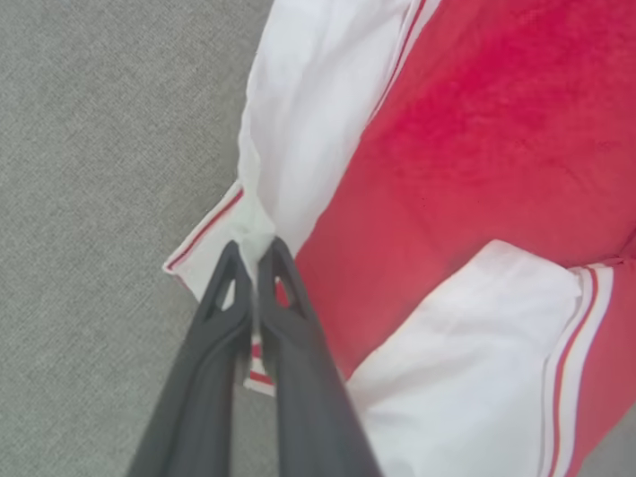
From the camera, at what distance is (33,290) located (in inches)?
9.13

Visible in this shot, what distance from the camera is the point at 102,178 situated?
23.5 cm

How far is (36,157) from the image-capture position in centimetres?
23.8

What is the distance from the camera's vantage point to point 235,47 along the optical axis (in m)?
0.240

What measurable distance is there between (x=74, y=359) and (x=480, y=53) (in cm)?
27.4

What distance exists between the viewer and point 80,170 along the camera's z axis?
9.30 inches

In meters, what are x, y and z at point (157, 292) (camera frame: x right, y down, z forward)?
(-0.086, 0.029, 0.231)

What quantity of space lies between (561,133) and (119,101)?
0.793ft

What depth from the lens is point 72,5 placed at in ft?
0.810

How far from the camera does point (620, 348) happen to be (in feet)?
0.735

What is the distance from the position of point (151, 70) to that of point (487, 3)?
0.187 metres

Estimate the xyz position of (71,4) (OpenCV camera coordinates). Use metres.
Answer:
(-0.151, -0.144, 0.247)

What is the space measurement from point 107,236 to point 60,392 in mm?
88

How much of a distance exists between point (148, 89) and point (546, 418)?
10.48 inches

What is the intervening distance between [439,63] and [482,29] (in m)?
0.029

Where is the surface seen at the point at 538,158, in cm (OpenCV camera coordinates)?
(11.5, -4.2, 23.7)

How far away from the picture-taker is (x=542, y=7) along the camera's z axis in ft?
0.780

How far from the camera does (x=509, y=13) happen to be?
235 millimetres
